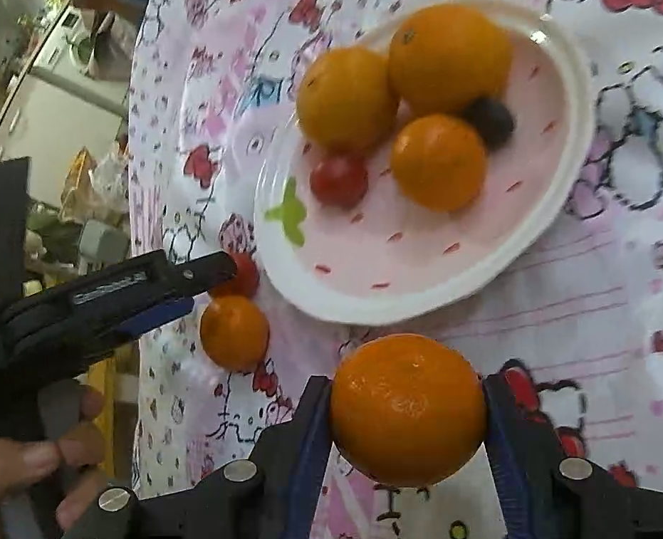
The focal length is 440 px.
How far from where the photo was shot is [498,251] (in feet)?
0.51

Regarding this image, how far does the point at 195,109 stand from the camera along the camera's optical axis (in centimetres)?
38.0

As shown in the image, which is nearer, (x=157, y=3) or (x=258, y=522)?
(x=258, y=522)

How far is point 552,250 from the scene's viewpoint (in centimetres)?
15.6

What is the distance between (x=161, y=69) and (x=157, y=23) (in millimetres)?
63

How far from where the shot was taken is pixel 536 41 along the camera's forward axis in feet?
0.58

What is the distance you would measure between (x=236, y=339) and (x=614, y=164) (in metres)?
0.21

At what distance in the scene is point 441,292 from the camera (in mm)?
164

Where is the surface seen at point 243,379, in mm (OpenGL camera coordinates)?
(-57, -68, -267)

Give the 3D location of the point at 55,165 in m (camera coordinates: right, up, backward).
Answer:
(-1.591, 0.577, -2.093)

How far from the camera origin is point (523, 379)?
0.506ft

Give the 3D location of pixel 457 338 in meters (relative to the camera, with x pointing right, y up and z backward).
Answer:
(0.054, -0.030, -0.182)

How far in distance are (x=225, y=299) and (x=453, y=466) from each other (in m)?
0.19

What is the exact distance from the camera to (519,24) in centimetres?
18.5

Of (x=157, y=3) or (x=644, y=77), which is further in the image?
(x=157, y=3)

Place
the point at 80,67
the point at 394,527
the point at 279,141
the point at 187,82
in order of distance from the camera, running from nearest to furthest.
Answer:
the point at 394,527, the point at 279,141, the point at 187,82, the point at 80,67

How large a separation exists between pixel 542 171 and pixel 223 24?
0.40 meters

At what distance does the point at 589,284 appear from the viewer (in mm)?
141

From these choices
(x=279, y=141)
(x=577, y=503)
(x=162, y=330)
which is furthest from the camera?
(x=162, y=330)

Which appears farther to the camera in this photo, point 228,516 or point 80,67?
point 80,67

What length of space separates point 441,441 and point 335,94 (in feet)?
0.59

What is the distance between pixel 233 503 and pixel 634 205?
0.16 m

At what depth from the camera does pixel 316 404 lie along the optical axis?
0.10 meters
